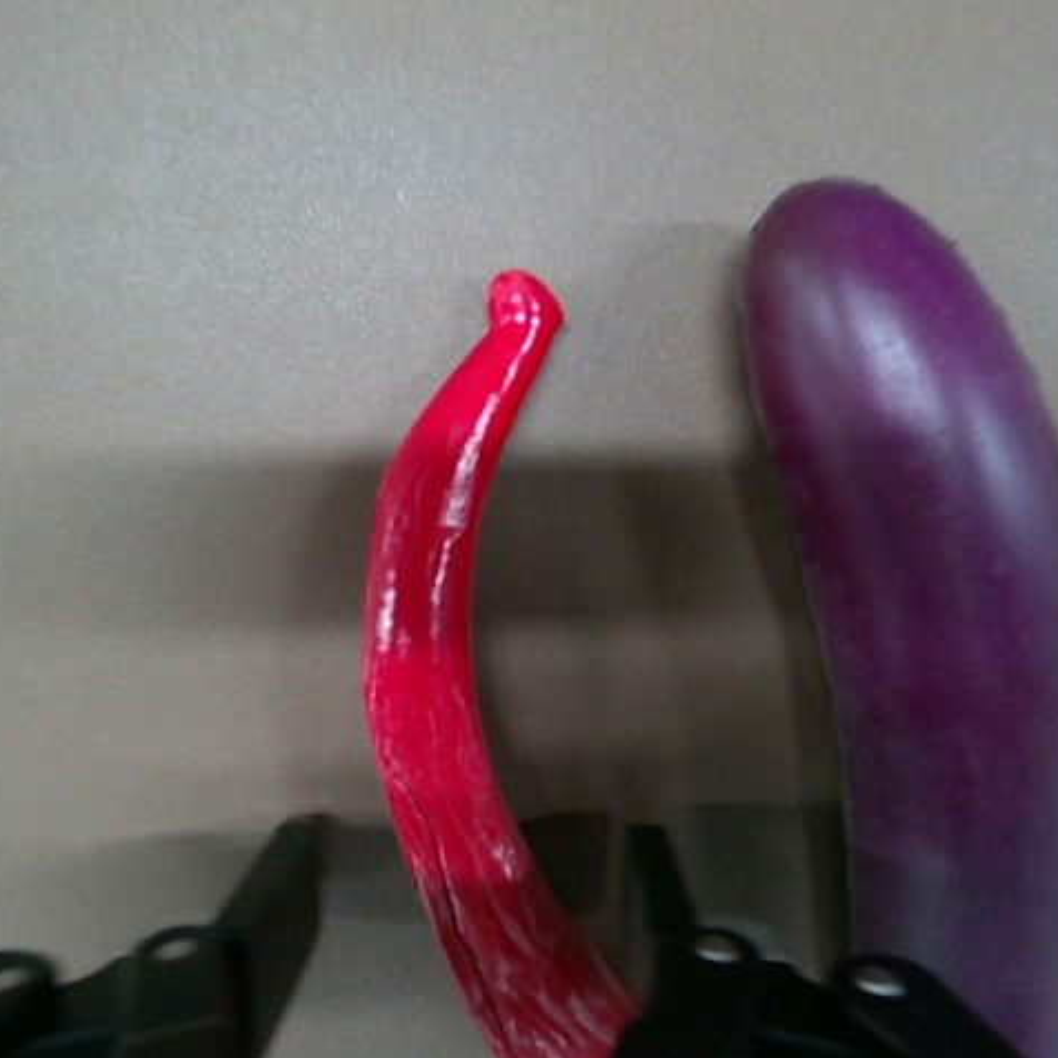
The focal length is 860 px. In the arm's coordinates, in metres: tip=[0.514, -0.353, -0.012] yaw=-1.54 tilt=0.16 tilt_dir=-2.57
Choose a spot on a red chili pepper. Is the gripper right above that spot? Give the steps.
Red chili pepper: at (550, 1005)
Going straight down, the gripper lands at: (470, 868)
Gap right in the image ≈ 0.012 m
Gap up in the image ≈ -0.009 m
Image right, in the arm's axes = (cos(yaw), sin(yaw)) = (cos(-1.54), sin(-1.54)) = (0.031, -1.000)
Image up, in the arm's axes = (-sin(yaw), cos(yaw)) = (1.000, 0.031)
Move = gap right × image right + gap up × image up = 0.012 × (0.031, -1.000) + (-0.009) × (1.000, 0.031) = (-0.009, -0.012) m
Target = tip + move = (0.514, -0.353) + (-0.009, -0.012) = (0.505, -0.365) m
Length of the move = √((-0.009)² + (-0.012)²) = 0.015 m
Lined up (within 0.02 m)? 0.015 < 0.02, so yes
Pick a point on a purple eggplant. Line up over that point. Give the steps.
Purple eggplant: at (905, 423)
Going straight down, the gripper lands at: (470, 868)
Gap right in the image ≈ 0.059 m
Gap up in the image ≈ 0.086 m
Image right, in the arm's axes = (cos(yaw), sin(yaw)) = (cos(-1.54), sin(-1.54)) = (0.031, -1.000)
Image up, in the arm's axes = (-sin(yaw), cos(yaw)) = (1.000, 0.031)
Move = gap right × image right + gap up × image up = 0.059 × (0.031, -1.000) + 0.086 × (1.000, 0.031) = (0.088, -0.056) m
Target = tip + move = (0.514, -0.353) + (0.088, -0.056) = (0.602, -0.409) m
Length of the move = √(0.088² + (-0.056)²) = 0.104 m
Lined up before the move (within 0.02 m)? 0.104 ≥ 0.02, so no
